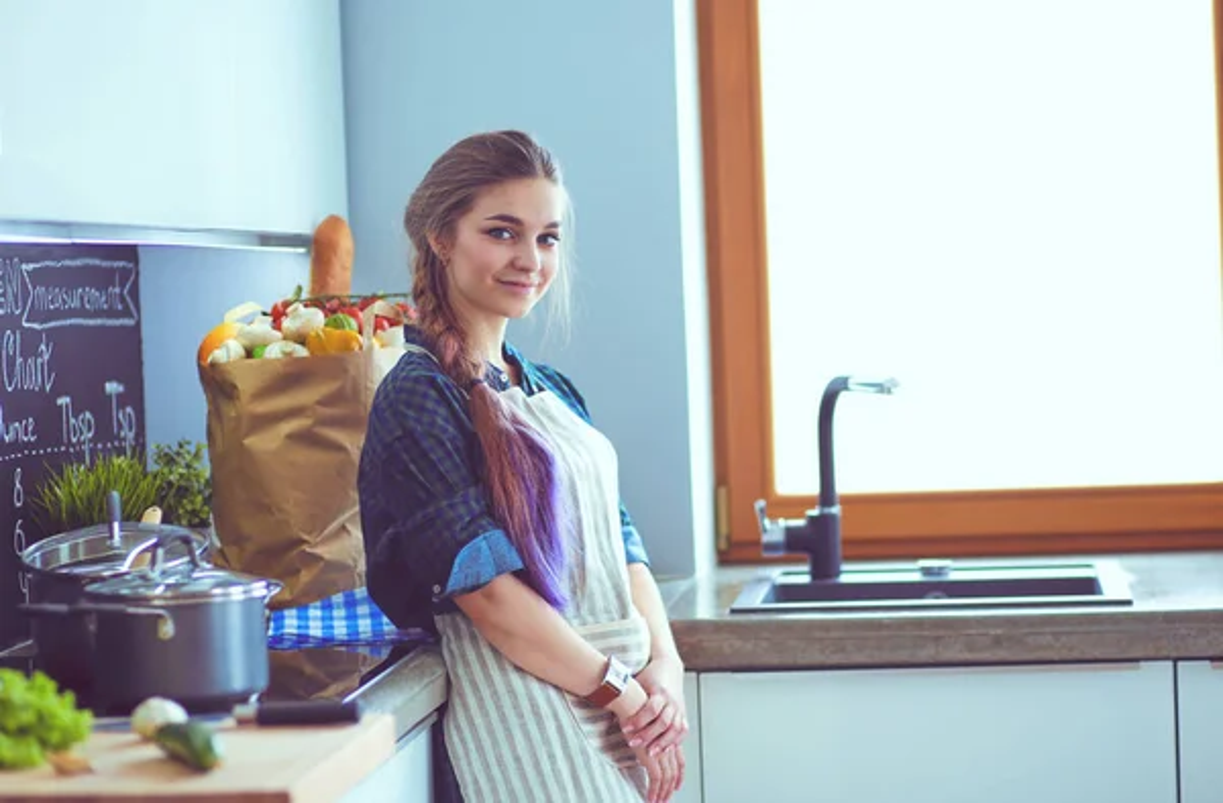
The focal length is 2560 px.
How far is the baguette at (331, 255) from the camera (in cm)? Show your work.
Edges: (333, 214), (330, 296)
Physical size ~ 14.2 cm
Size in pixels = sqrt((333 - 330)**2 + (296 - 214)**2) = 82 px
Distance = focal length * physical size / size in pixels = 2560 * 14.2 / 82 = 443.3 cm
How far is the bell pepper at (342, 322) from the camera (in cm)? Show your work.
Edges: (325, 319), (359, 324)
Physical size ~ 5.3 cm
Size in pixels = sqrt((359 - 325)**2 + (324 - 319)**2) = 34 px
Distance = focal length * physical size / size in pixels = 2560 * 5.3 / 34 = 399.1 cm
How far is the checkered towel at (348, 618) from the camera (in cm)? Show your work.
Edges: (267, 641), (430, 638)
Physical size ~ 24.5 cm
Size in pixels = sqrt((430 - 267)**2 + (641 - 638)**2) = 163 px
Distance = focal length * physical size / size in pixels = 2560 * 24.5 / 163 = 384.8 cm
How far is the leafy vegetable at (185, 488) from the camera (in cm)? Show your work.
Edges: (183, 438), (192, 527)
Physical size ~ 14.3 cm
Size in pixels = sqrt((192 - 183)**2 + (527 - 438)**2) = 89 px
Distance = focal length * physical size / size in pixels = 2560 * 14.3 / 89 = 411.3 cm
